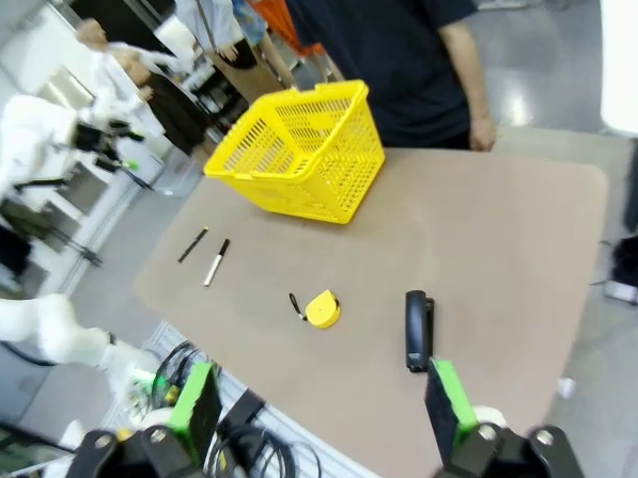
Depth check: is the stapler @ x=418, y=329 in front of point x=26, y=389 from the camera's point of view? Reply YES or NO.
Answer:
YES
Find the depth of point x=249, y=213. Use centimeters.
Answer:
100.6
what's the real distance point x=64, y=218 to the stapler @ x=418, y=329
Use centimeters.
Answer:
451.8
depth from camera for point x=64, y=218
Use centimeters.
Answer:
380.7
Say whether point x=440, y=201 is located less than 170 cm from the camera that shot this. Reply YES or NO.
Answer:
YES
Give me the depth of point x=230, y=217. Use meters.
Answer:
1.058
